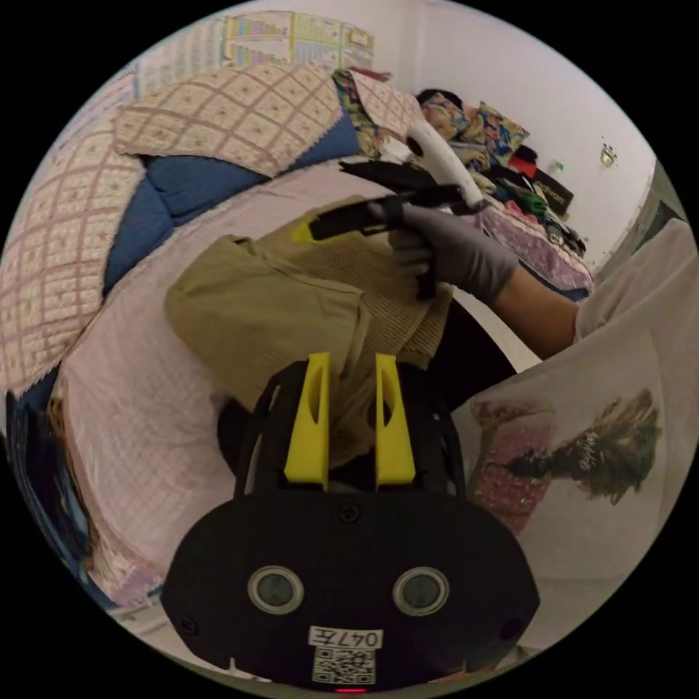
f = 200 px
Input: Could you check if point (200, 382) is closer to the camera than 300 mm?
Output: nope
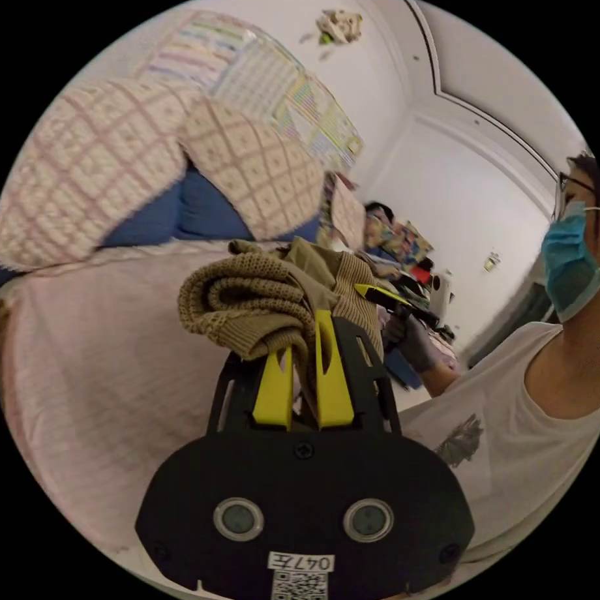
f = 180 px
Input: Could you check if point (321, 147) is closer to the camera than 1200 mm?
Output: nope
